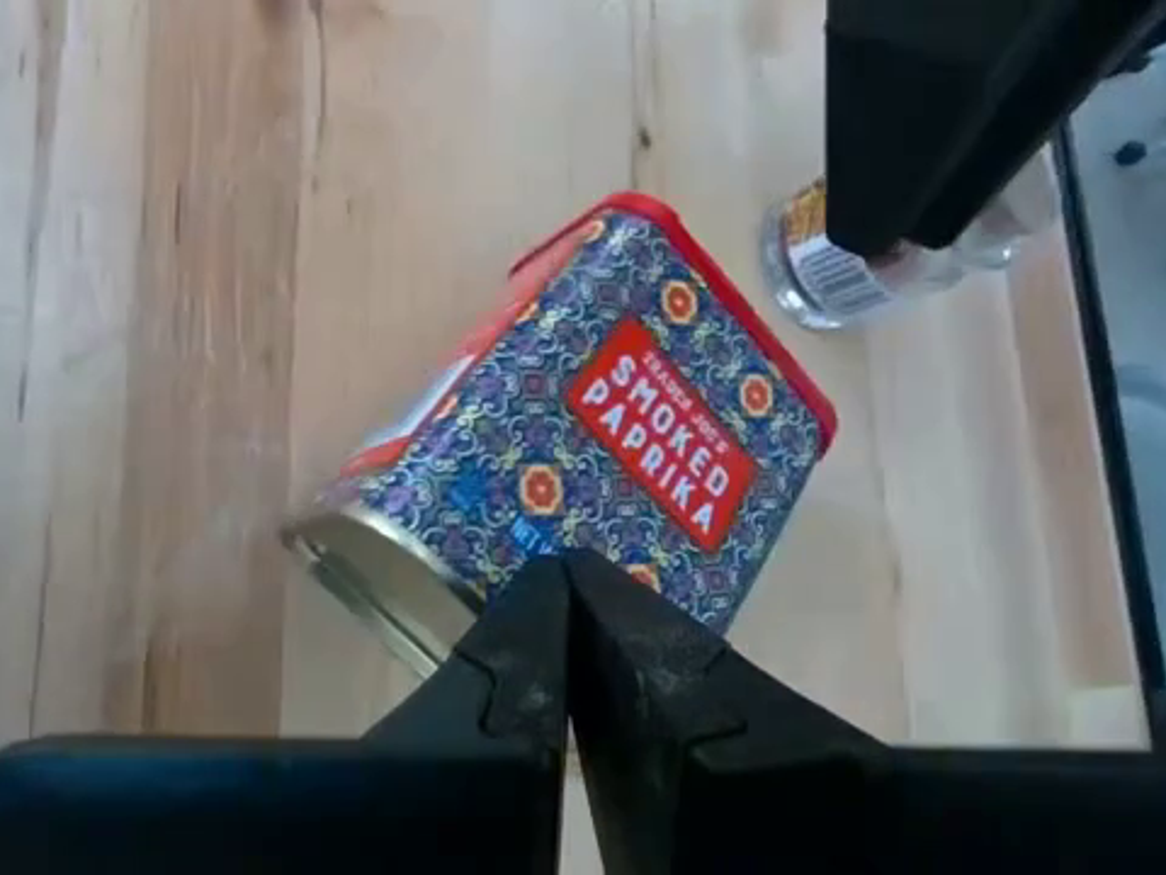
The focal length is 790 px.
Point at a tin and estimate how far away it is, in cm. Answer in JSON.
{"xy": [618, 426], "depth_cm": 11.8}
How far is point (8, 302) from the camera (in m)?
0.123
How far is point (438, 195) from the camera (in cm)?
16.6
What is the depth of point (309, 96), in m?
0.155
